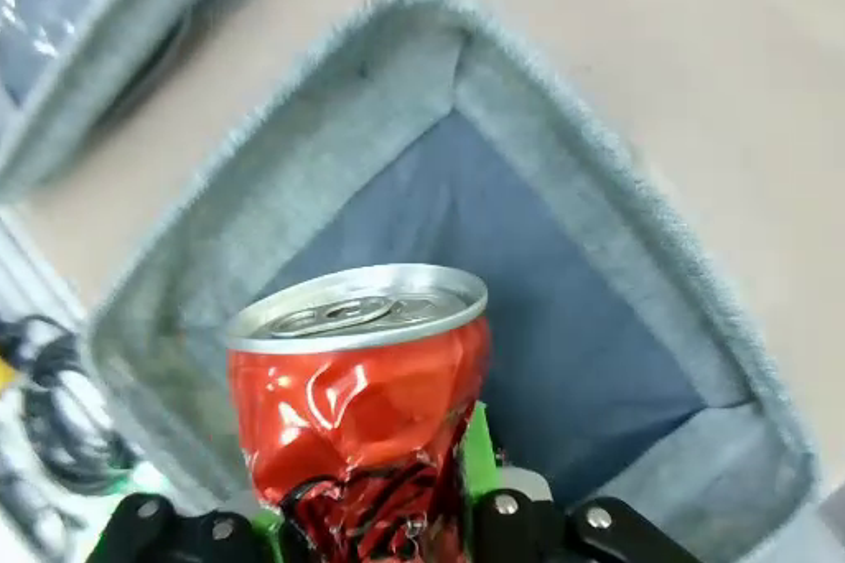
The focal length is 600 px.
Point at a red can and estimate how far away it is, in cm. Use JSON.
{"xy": [358, 366], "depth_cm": 11.6}
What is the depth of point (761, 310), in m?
0.277
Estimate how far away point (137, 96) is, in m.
0.283
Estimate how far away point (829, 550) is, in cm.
109.3
